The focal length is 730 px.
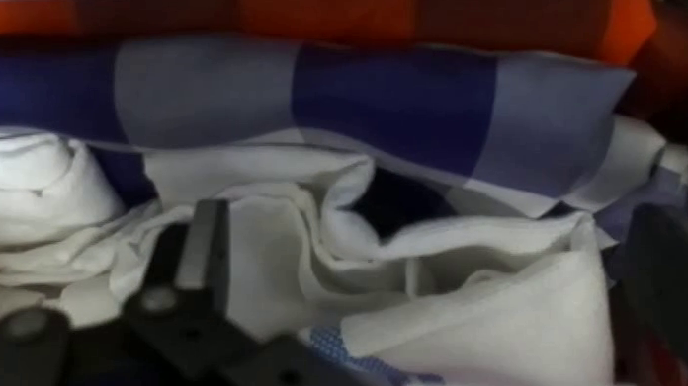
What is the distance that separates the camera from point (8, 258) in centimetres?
25.3

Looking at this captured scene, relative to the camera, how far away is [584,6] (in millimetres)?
152

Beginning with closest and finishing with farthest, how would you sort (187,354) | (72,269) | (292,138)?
(187,354), (292,138), (72,269)

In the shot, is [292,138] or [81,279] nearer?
[292,138]

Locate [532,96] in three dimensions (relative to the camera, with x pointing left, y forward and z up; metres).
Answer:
(-0.039, 0.152, 0.020)

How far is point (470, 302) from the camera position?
187 millimetres

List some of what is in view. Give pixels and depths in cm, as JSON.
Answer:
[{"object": "orange-and-brown cloth", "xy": [327, 12], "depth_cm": 16.1}, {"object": "blue-and-grey checked cloth", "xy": [211, 94], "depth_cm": 16.1}, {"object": "loosely folded white cloth", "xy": [516, 323], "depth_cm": 18.9}, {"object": "raised folds", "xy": [505, 234], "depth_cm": 18.7}]

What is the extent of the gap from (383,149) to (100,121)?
0.068 metres

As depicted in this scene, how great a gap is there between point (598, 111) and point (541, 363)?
0.078 m

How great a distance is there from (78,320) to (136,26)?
13.0cm

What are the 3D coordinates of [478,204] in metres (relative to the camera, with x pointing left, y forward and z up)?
(-0.035, 0.192, -0.003)

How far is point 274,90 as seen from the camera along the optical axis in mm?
158

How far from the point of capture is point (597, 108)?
152 mm

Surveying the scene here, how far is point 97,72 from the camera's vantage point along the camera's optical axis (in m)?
0.165

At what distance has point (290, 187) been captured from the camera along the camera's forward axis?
22.8cm

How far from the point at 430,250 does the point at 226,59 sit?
7.5cm

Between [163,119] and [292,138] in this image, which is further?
[292,138]

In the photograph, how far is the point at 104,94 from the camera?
6.53 inches
